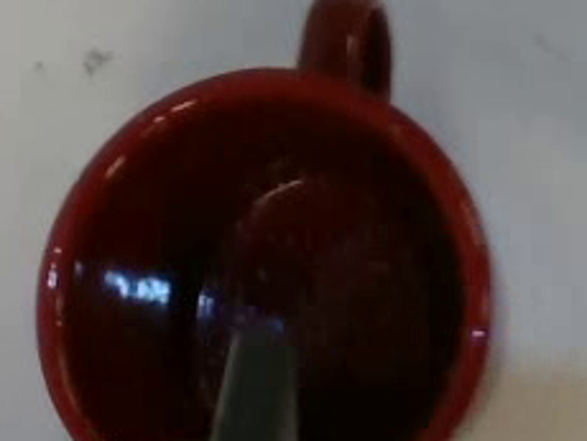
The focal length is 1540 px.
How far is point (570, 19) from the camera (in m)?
0.42
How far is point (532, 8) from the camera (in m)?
0.42
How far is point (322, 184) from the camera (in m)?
0.42
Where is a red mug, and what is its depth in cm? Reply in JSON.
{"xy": [271, 197], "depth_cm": 42.0}
